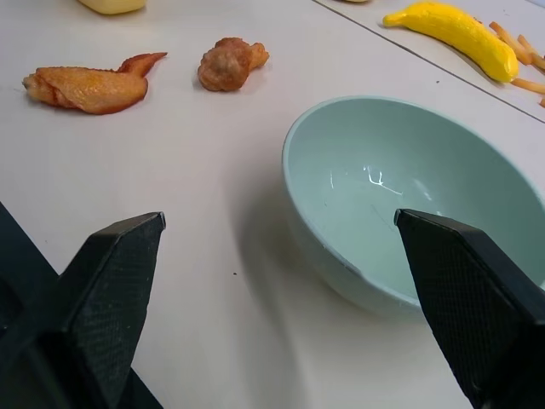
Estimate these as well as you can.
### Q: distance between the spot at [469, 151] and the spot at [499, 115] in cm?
17.0

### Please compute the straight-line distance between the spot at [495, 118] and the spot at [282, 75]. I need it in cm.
20.9

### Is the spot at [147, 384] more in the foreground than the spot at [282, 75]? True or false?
True.

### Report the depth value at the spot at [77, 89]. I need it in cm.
21.5

